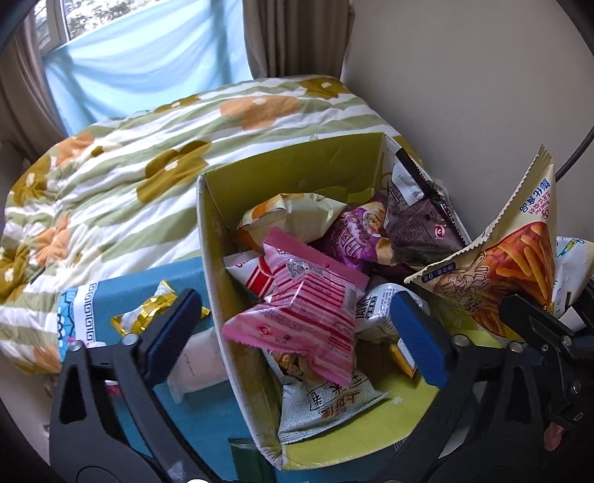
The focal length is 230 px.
**Question:** Taking the white packet @ <193, 364> as the reference, how far behind it is the spot at <201, 294> in depth?
**Answer:** about 79 mm

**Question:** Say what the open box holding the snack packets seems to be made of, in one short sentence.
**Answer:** The box seems to be made of cardboard.

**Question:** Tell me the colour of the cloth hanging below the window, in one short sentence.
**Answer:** The cloth is light blue.

**Question:** what's the real distance the pink snack bag @ <304, 308> to the spot at <169, 234>
**Answer:** about 474 mm

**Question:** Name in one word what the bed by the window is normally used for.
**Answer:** Sleeping

**Question:** Is it the pink snack bag @ <304, 308> or the floral bed @ <148, 148> that's farther from the camera?
**Answer:** the floral bed

